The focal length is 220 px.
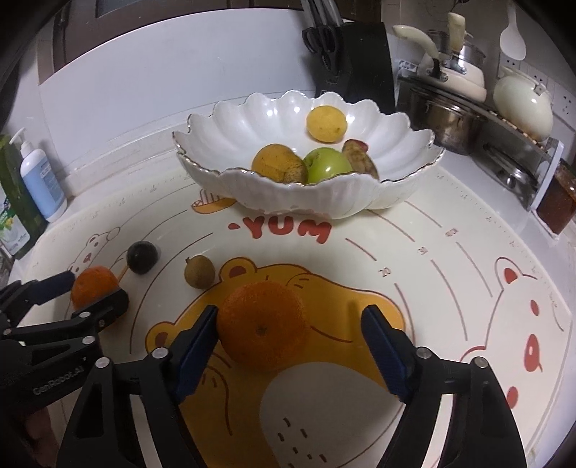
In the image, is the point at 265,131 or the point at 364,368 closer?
the point at 364,368

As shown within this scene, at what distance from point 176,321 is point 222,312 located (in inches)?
2.22

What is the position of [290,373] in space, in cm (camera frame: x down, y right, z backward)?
(7.2, 0.0, -11.3)

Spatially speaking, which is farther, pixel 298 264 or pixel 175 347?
pixel 298 264

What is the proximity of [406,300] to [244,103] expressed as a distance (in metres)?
0.326

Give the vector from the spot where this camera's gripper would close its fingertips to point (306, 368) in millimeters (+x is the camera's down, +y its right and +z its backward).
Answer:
(33, 8, 15)

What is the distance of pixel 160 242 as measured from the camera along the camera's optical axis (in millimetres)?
180

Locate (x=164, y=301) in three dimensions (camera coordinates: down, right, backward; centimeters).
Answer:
(4.0, -9.3, -14.1)

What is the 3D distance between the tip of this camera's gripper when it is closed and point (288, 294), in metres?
0.028

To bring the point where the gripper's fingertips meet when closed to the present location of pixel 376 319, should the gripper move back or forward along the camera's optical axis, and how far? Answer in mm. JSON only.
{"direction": "back", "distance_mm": 35}

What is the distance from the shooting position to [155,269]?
0.160 m

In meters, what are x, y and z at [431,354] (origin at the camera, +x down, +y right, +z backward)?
(0.041, 0.055, -0.066)

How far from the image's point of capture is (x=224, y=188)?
5.95 inches

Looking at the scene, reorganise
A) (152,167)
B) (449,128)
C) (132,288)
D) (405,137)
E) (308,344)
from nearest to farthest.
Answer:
(308,344), (132,288), (405,137), (152,167), (449,128)

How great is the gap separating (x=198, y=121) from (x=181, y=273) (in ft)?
0.615

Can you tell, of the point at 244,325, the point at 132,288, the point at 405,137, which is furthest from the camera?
the point at 405,137

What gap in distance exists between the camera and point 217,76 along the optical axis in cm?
28.3

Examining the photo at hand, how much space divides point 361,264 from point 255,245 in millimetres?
85

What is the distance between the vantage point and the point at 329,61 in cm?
27.4

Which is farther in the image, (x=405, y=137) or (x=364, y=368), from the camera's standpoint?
(x=405, y=137)

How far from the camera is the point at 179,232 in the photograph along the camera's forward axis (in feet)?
0.616

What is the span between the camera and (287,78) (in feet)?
1.110

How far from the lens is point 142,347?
0.381ft

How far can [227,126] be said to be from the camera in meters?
0.265

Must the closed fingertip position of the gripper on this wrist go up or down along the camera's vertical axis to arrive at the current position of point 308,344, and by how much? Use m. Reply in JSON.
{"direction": "down", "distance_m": 0.022}

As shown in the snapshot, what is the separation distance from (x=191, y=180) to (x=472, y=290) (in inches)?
12.80
